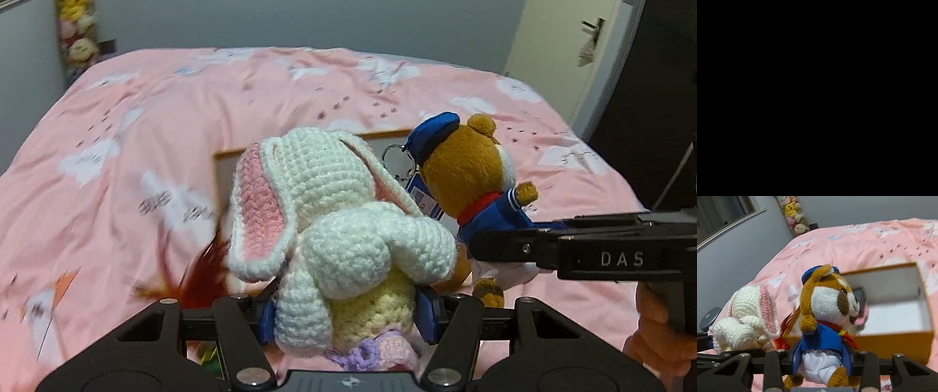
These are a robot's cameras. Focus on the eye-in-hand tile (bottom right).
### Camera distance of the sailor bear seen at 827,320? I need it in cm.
12.3 centimetres.

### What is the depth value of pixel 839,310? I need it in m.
0.123 metres.

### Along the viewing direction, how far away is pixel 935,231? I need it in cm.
64.3 centimetres.

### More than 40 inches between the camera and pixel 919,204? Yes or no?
Yes.

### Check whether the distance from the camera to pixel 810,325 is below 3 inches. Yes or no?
No.

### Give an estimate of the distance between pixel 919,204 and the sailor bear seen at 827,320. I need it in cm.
208.5 centimetres.

